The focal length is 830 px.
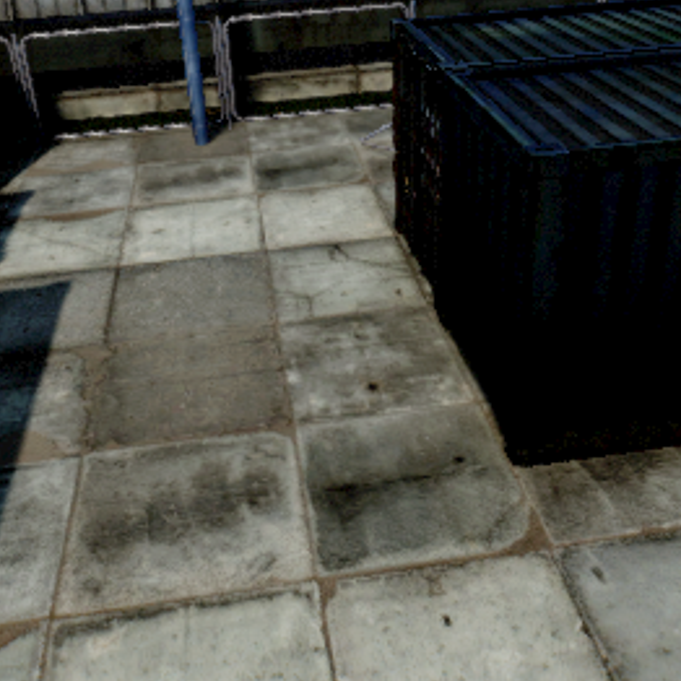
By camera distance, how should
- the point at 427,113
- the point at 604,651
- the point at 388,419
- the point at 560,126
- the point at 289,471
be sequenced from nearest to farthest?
the point at 604,651 < the point at 560,126 < the point at 289,471 < the point at 388,419 < the point at 427,113

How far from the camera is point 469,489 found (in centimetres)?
759

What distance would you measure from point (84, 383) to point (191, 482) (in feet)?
7.05

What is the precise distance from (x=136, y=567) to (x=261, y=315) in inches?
154

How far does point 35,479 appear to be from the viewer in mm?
7940

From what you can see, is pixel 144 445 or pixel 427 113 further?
pixel 427 113

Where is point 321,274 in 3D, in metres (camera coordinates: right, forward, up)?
(-0.27, 11.02, 0.93)

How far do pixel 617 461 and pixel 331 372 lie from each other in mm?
3030

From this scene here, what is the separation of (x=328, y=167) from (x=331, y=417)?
6.85 metres

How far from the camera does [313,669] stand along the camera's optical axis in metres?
6.19

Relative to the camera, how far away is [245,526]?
24.1ft

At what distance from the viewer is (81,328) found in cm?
1014

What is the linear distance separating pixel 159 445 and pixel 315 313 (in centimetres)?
278

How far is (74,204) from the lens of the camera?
44.0 feet

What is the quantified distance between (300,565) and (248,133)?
1083 centimetres

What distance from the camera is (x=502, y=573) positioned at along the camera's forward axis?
22.4 feet

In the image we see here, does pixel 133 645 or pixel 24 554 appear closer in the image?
pixel 133 645

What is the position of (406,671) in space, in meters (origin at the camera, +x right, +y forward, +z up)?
(0.45, 6.15, -2.27)

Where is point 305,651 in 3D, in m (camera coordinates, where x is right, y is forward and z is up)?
(-0.26, 6.31, -2.19)

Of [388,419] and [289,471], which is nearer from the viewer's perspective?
[289,471]

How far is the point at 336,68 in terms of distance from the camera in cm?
1784

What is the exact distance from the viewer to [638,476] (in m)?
7.63

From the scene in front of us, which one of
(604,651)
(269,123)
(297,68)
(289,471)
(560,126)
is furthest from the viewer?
(297,68)
